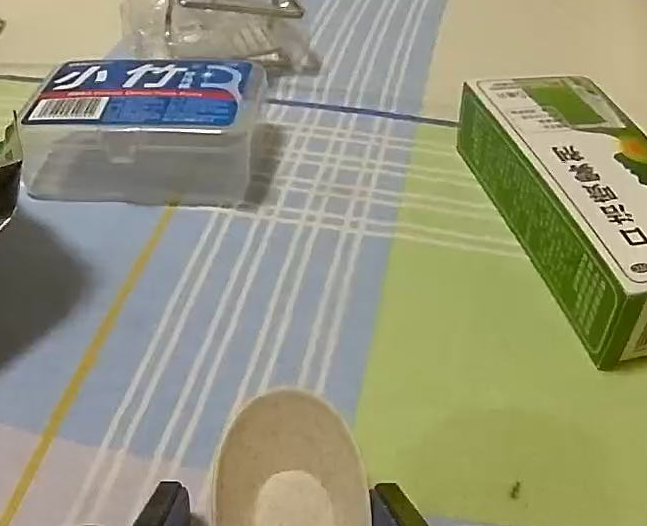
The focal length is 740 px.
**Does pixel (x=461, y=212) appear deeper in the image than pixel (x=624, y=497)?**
Yes

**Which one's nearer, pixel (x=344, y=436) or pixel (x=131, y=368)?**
pixel (x=344, y=436)

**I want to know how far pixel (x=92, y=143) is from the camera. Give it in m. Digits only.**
0.236

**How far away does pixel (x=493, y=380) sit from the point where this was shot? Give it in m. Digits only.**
0.198

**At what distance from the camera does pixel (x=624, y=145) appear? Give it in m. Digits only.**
0.233

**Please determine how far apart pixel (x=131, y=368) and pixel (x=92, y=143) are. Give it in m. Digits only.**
0.082

